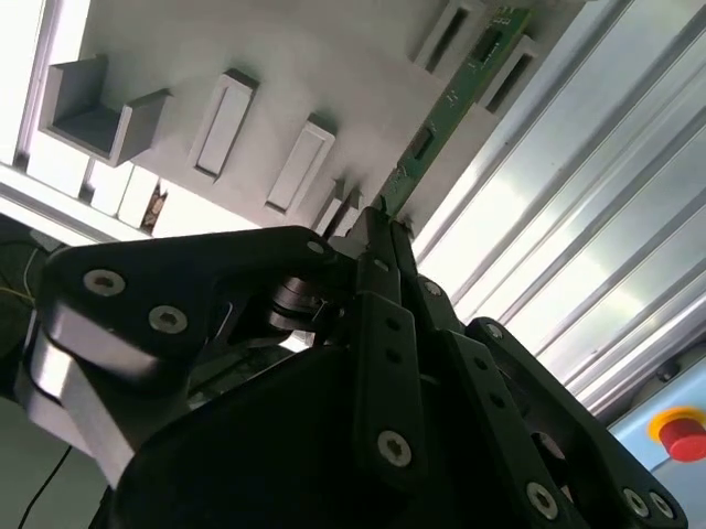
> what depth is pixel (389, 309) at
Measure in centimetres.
10.0 cm
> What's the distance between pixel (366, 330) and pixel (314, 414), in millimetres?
21 mm
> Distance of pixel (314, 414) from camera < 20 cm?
Yes
